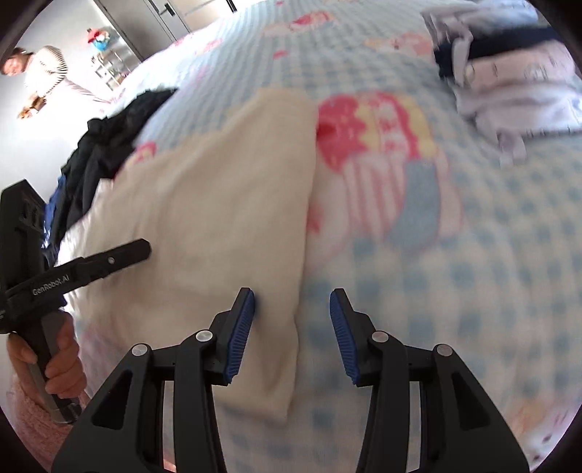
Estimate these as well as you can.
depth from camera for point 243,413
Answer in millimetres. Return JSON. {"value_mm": 111}
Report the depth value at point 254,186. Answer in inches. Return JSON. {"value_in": 6}
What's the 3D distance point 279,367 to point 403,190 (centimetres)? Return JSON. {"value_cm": 15}
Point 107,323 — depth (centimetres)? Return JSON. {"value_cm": 16}
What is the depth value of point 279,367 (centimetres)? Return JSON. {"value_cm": 12}
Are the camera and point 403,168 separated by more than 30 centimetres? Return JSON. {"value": false}
